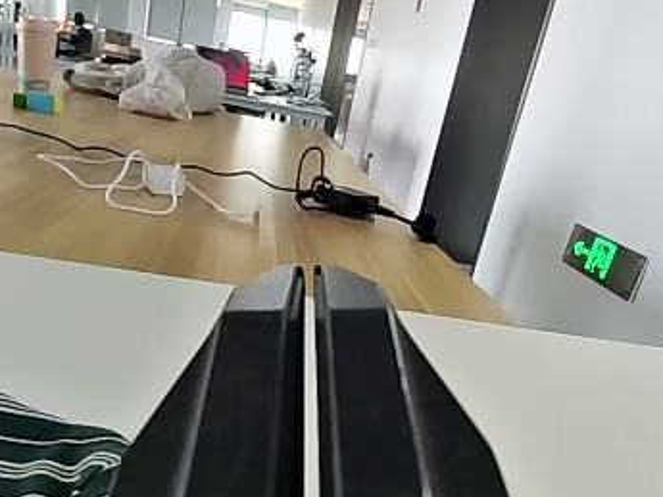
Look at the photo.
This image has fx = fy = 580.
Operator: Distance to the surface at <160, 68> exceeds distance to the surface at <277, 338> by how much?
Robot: ~1371mm.
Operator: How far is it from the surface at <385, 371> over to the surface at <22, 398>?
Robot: ~304mm.
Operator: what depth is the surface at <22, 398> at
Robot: ~310mm.
